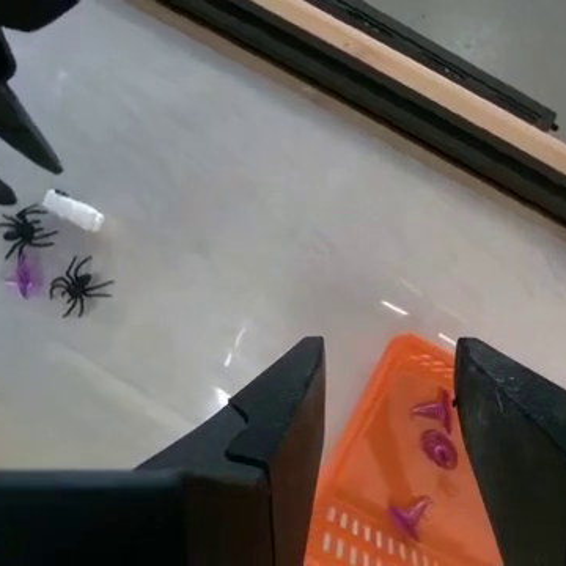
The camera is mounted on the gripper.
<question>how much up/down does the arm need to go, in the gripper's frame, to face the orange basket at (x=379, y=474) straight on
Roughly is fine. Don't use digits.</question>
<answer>fourteen centimetres down</answer>
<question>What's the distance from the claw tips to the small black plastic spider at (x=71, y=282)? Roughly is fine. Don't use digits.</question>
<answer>twenty-four centimetres</answer>
